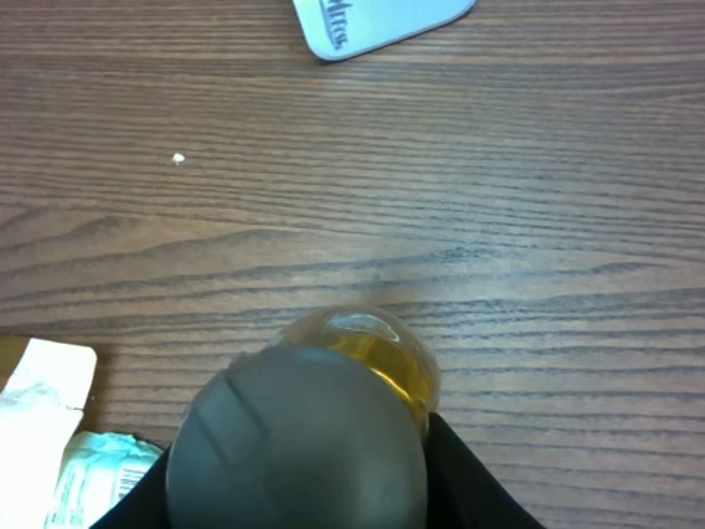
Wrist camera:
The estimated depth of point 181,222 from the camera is 24.2 cm.
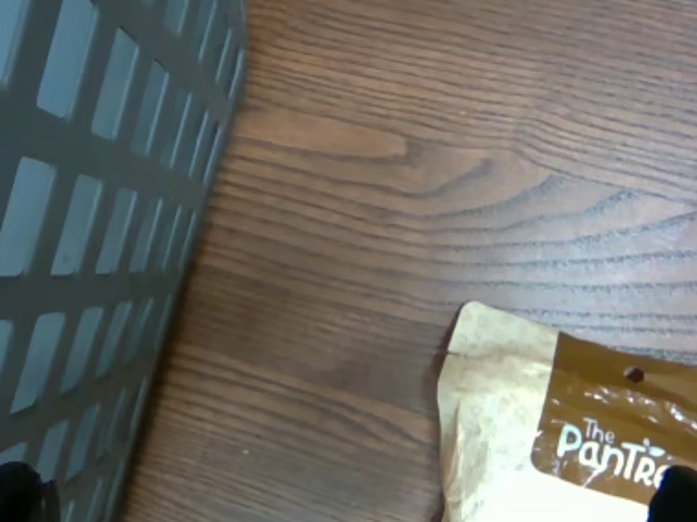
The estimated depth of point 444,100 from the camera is 28.0 cm.
